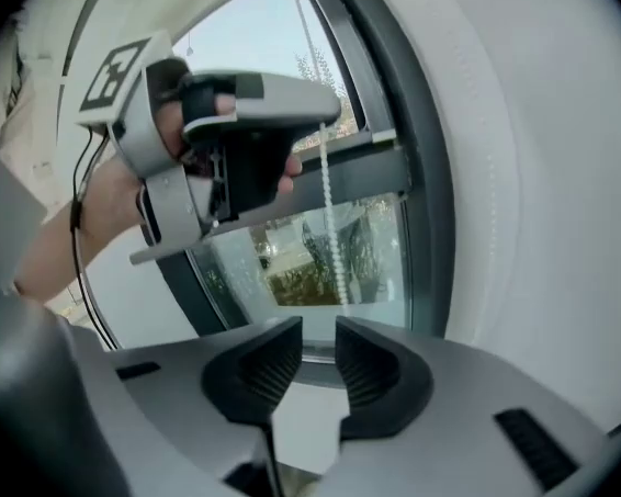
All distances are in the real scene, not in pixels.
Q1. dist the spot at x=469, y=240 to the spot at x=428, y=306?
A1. It's about 5.3 inches.

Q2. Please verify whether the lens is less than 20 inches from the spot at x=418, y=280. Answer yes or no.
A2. yes

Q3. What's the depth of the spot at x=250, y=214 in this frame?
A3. 12.0 inches or so.

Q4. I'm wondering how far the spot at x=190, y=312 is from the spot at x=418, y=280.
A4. Estimated: 31.9 inches.

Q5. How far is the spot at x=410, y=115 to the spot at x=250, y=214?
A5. ~11.6 inches

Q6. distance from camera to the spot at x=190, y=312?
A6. Roughly 23.8 inches from the viewpoint.

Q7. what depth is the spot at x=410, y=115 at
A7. Its depth is about 5.1 inches.

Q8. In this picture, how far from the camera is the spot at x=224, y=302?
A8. It's about 28.6 inches away.

